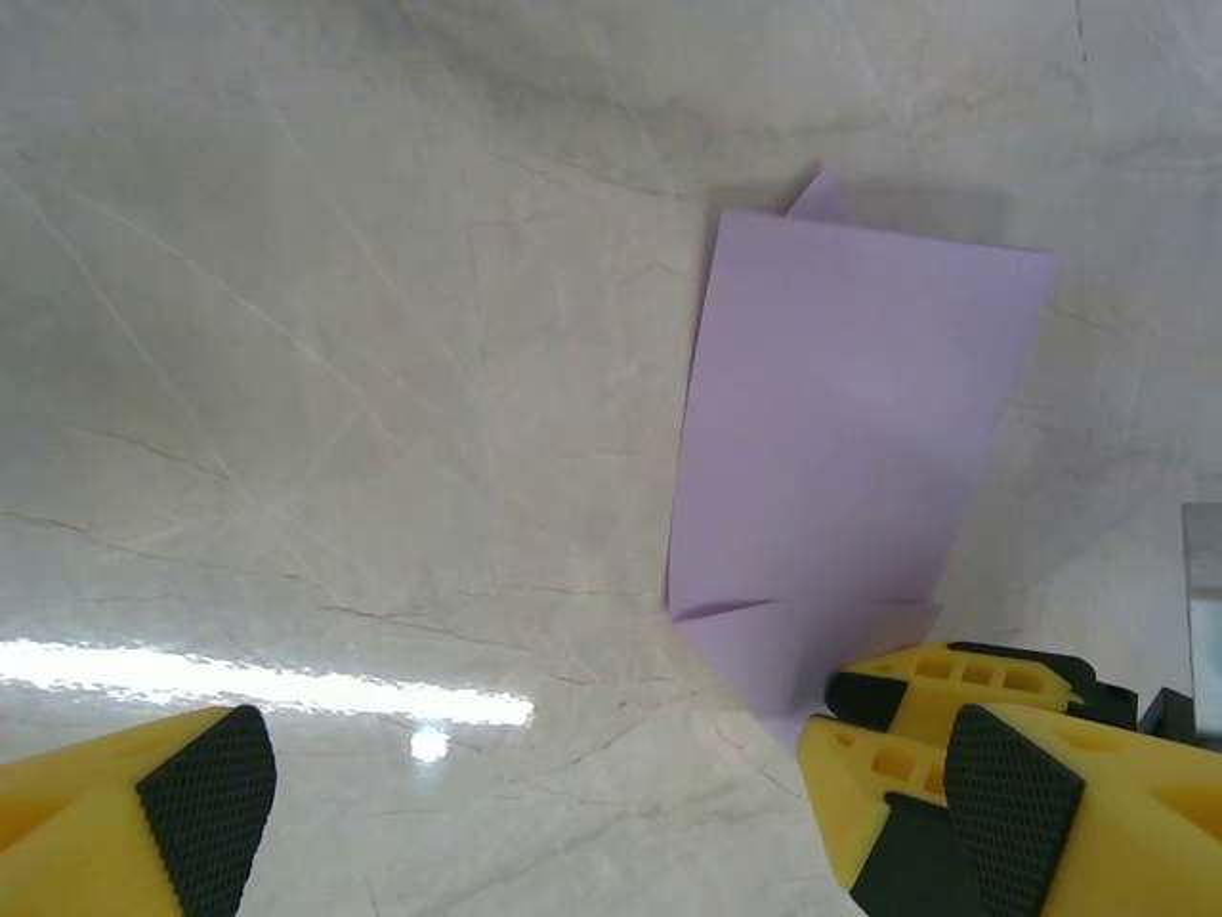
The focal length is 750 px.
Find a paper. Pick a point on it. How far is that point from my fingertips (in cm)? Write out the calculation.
Where the fingertips would meet: at (606, 744), depth ≈ 9.3 cm
Paper: at (863, 352), depth ≈ 19.8 cm
Forward = object depth - fingertip depth = 19.8 - 9.3 = 10.5 cm
Right of the fingertips ≈ 6.9 cm
Down from the fingertips ≈ -6.4 cm
Straight-line distance = √(forward² + right² + down²) = √(10.5² + 6.9² + (-6.4)²) = 14.1 cm
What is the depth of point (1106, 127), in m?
0.220
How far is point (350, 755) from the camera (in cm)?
15.9
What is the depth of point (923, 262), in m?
0.199
